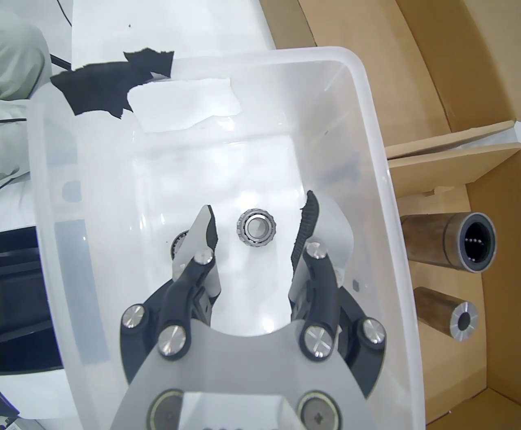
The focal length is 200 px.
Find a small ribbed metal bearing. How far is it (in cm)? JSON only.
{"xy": [255, 224], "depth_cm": 19.1}
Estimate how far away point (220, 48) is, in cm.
20.9
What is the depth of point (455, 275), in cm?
21.3
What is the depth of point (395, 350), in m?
0.119
